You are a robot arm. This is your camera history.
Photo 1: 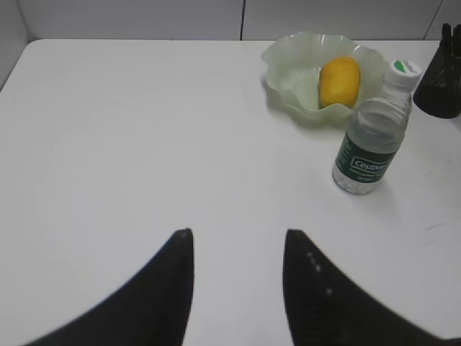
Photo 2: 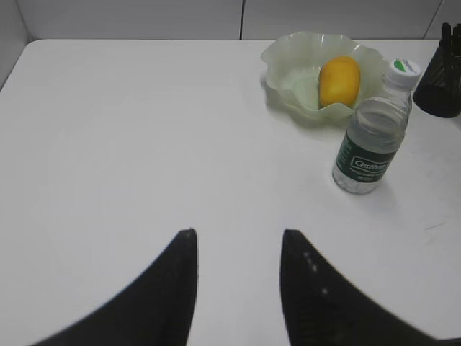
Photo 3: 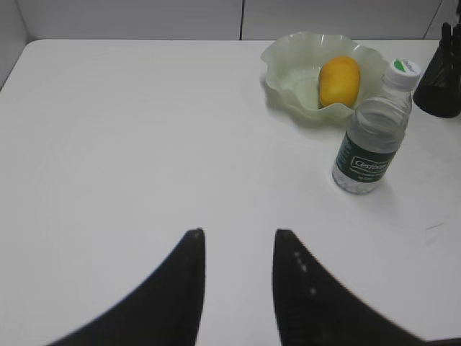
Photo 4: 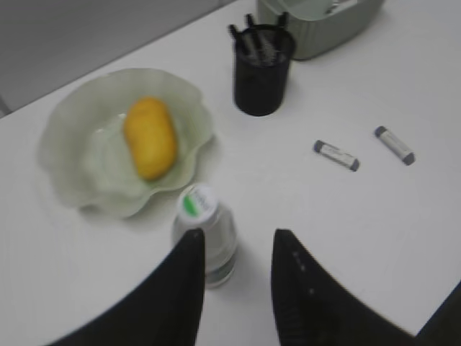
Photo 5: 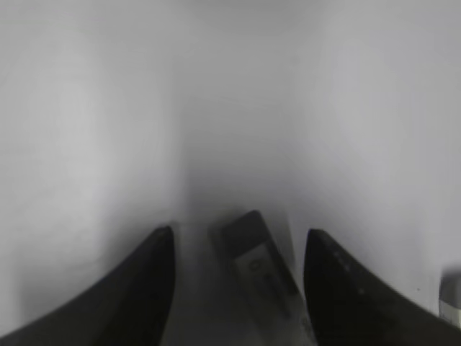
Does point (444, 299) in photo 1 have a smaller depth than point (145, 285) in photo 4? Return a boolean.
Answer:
False
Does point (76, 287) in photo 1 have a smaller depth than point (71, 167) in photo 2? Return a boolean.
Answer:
True
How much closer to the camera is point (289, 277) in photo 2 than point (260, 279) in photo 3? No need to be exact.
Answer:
26 cm
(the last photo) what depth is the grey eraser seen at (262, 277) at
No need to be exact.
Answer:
12 cm
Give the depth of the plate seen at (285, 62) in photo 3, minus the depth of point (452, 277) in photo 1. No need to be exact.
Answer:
23 cm
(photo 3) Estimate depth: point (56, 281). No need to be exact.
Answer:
35 cm
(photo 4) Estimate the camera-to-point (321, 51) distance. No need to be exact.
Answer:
57 cm
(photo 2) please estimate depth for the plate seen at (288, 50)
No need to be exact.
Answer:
61 cm
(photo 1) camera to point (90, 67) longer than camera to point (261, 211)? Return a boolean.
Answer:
True
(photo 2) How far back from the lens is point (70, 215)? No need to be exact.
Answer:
40 cm
